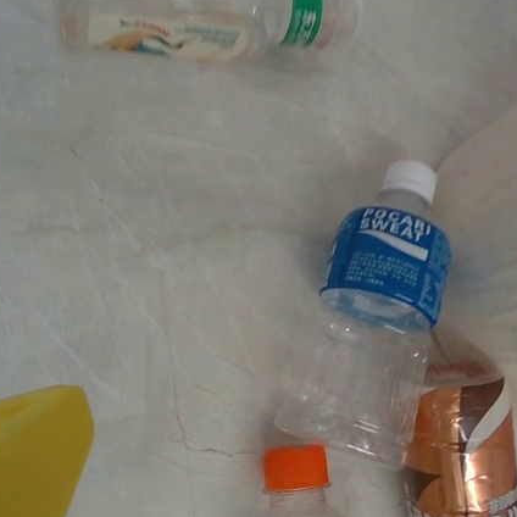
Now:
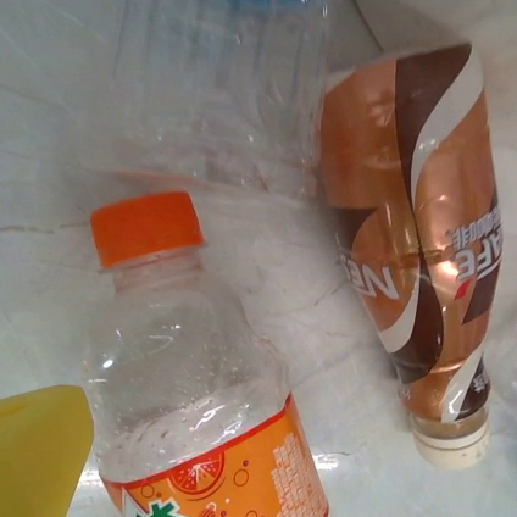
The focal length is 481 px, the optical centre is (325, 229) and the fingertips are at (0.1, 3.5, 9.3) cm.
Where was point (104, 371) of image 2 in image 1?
out of view
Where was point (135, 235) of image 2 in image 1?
[290, 473]
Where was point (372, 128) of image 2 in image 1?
[442, 424]
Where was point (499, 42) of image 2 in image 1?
out of view
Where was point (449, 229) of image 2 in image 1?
[486, 499]
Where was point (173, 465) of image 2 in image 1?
out of view
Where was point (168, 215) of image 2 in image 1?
[311, 462]
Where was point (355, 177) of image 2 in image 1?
[426, 450]
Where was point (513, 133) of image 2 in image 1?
out of view
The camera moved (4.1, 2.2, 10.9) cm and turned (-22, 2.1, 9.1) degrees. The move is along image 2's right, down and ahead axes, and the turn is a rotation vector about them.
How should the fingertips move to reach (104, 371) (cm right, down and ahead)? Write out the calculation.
Match in image 1: out of view, so can't triangulate
Depth by eye ≈ 12.8 cm
Right of the camera = (x - centre x) · depth / focal length = (104 - 325) · 12.8 / 481 = -5.9 cm
Down from the camera = (y - centre y) · depth / focal length = (371 - 229) · 12.8 / 481 = 3.8 cm
From the fingertips = (right, down, depth) - fingertips = (-5.9, 3.8, 12.8) - (0.1, 3.5, 9.3) = (-6.0, 0.3, 3.5) cm
If I closed now, would that point be between the fingertips? no
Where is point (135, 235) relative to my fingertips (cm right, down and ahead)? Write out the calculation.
Match in image 1: (290, 473)
Lens distortion: small
With the camera's turn undone = (290, 473) rotated by (22, -2.1, -9.1) degrees = (298, 275)
Shift in x = 298 - 135 = 163 px
Pixels from centre = 298 - 325 = -27 px
Depth = (focal length · move right - pixels from centre · move ahead) / shift = (481 · 4.1 - (-27) · 10.9) / 163 = (1972.1 - (-294.3)) / 163 = 2266.4 / 163 = 13.9 cm
Right of the camera = (x - centre x) · depth / focal length = (135 - 325) · 13.9 / 481 = -5.5 cm
Down from the camera = (y - centre y) · depth / focal length = (235 - 229) · 13.9 / 481 = 0.2 cm
From the fingertips = (right, down, depth) - fingertips = (-5.5, 0.2, 13.9) - (0.1, 3.5, 9.3) = (-5.6, -3.3, 4.6) cm
If I closed now, would that point be between the fingertips? no
